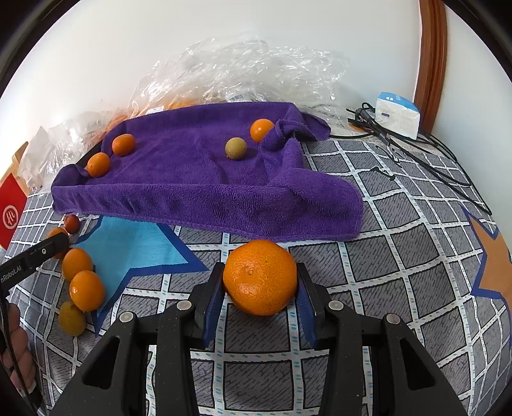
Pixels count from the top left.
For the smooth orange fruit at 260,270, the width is 38 millimeters.
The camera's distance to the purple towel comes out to 194 millimeters.
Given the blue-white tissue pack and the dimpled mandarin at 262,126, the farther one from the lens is the blue-white tissue pack.
